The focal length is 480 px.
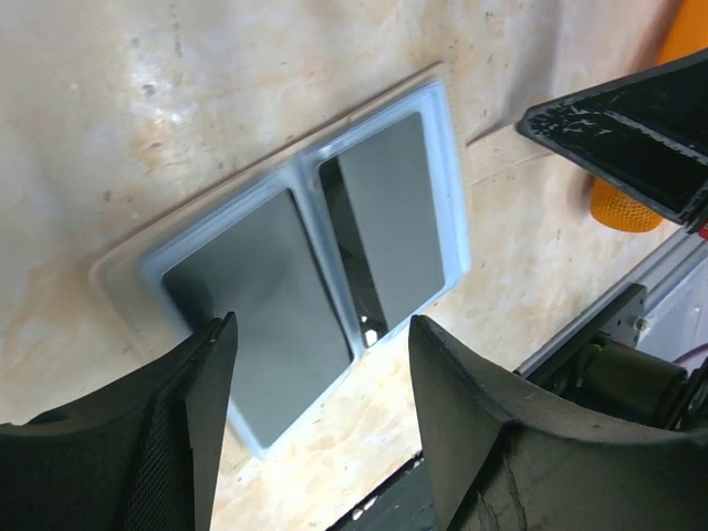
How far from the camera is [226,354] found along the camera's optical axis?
13.0cm

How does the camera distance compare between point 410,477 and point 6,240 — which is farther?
point 410,477

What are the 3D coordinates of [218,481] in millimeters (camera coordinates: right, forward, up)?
(-55, 188, -87)

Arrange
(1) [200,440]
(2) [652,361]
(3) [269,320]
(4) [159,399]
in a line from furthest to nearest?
(2) [652,361] → (3) [269,320] → (1) [200,440] → (4) [159,399]

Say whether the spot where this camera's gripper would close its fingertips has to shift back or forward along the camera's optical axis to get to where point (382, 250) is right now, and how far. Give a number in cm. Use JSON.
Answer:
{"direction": "forward", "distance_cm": 5.7}

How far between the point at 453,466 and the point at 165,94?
121 millimetres

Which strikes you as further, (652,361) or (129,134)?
(652,361)

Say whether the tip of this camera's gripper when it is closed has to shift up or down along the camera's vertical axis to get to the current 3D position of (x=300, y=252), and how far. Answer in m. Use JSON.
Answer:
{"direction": "up", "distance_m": 0.024}

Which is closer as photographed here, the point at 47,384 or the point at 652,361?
the point at 47,384

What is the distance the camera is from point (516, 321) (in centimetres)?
31.3

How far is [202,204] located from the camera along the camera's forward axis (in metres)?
0.15

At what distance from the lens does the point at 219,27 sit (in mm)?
136

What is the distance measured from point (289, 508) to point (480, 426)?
172 mm

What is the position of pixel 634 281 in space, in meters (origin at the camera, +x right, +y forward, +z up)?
(0.245, 0.434, -0.014)

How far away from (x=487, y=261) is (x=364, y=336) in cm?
9.3

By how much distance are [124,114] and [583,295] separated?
34.7 centimetres

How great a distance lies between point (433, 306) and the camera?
0.25 meters

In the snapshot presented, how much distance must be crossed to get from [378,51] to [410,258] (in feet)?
0.29

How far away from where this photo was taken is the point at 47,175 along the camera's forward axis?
0.387ft

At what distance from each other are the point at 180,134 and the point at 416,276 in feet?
0.42

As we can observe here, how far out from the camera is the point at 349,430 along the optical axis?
23.4 cm

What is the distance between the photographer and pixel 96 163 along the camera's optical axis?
125 millimetres

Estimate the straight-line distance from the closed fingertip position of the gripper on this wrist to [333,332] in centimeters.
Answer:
5.2

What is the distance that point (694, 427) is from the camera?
1.001ft

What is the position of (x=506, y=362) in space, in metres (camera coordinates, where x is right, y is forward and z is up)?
(0.100, 0.323, -0.064)

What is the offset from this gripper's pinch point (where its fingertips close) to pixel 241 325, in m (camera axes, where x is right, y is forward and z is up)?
(-0.030, 0.019, -0.002)

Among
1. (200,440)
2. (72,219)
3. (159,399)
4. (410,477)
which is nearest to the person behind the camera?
(159,399)
